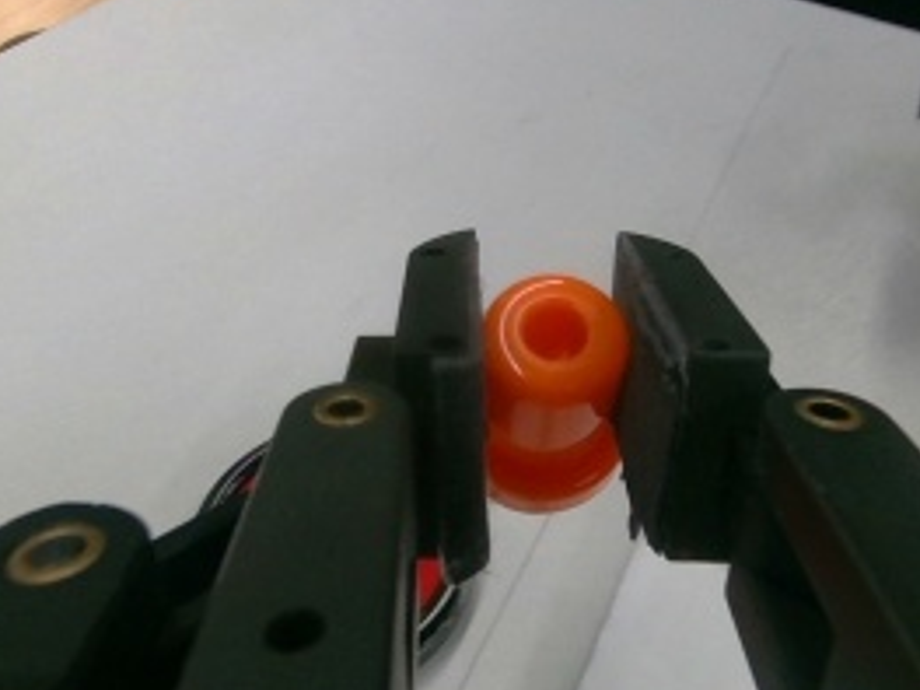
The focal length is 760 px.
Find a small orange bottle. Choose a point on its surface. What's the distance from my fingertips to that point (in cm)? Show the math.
Where the fingertips would meet: at (526, 338), depth ~ 10.8 cm
Small orange bottle: at (550, 323), depth ~ 10.0 cm
Ahead = object depth - fingertip depth = 10.0 - 10.8 = -0.8 cm
Right of the fingertips ~ 0.3 cm
Down from the fingertips ~ -0.2 cm
Straight-line distance = sqrt(ahead**2 + right**2 + down**2) = sqrt((-0.8)**2 + 0.3**2 + (-0.2)**2) = 0.9 cm
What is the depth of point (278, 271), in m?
0.254
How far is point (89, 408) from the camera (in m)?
0.214
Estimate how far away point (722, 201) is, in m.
0.301
